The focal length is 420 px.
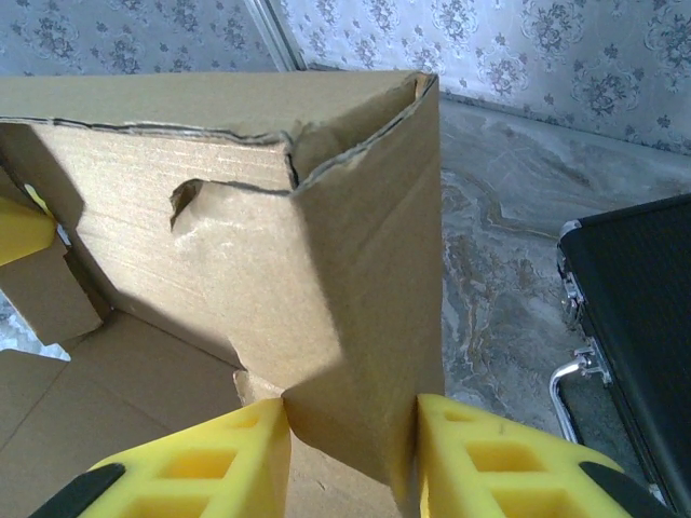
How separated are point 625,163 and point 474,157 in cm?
14.9

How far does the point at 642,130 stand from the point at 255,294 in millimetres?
493

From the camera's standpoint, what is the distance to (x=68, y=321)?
0.236m

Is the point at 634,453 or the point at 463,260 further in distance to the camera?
the point at 463,260

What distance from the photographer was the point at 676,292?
0.866ft

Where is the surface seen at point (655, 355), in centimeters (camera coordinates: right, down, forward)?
(18.4, 5.7, 24.8)

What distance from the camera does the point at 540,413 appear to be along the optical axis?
31.0 cm

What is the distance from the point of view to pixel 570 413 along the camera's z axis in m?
0.297

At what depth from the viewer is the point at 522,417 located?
1.028ft

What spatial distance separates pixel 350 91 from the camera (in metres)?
0.069

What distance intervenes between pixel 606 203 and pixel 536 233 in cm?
7.0

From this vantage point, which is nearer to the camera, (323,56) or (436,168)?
(436,168)

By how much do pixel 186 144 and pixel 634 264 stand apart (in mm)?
309

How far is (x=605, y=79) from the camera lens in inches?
16.31

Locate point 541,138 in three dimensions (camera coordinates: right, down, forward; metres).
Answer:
(0.217, -0.135, 0.467)

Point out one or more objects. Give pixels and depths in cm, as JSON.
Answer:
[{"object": "black case", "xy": [636, 313], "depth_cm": 26.6}, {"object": "box", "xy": [357, 325], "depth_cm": 6.6}]

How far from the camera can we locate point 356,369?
70 millimetres

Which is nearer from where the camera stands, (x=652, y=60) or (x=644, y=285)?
(x=644, y=285)
